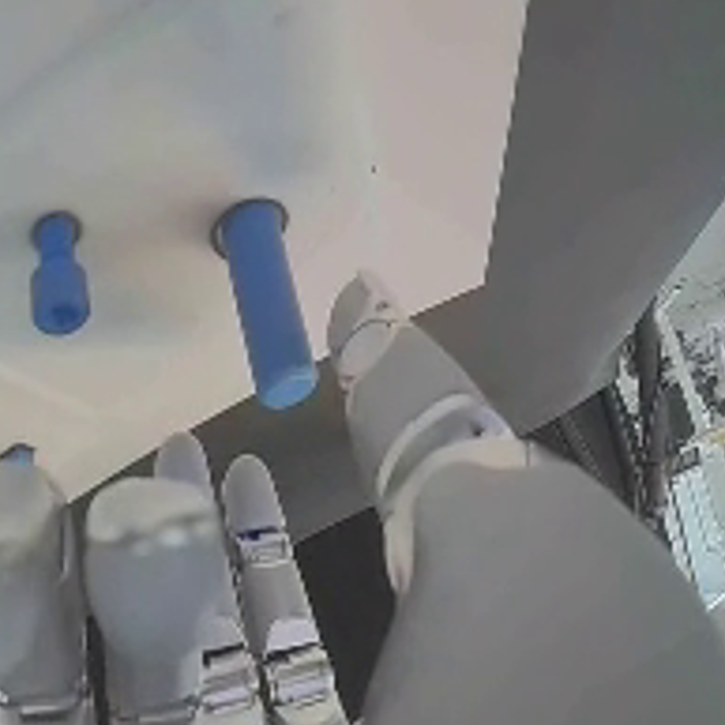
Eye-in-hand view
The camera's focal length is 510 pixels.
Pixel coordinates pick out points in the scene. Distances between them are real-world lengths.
From point (711,437) to point (584,381) it is 278.0 centimetres.
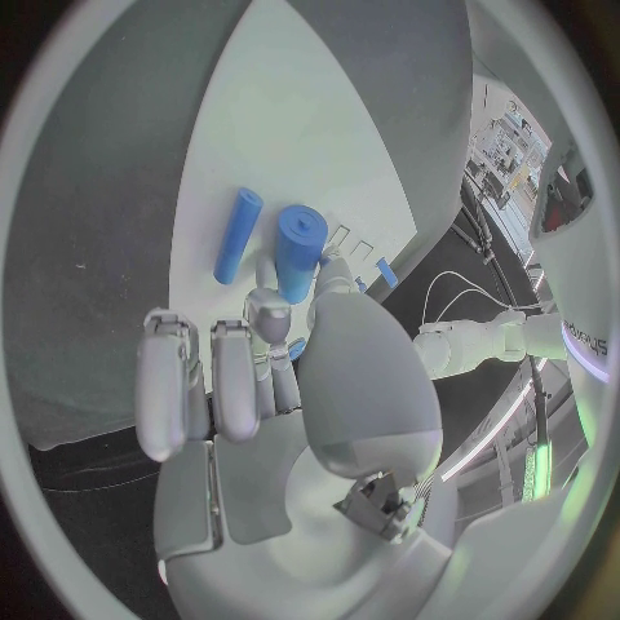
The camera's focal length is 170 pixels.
From the slimmer blue peg at (237,234) to point (213,194) it is 2.2 centimetres.
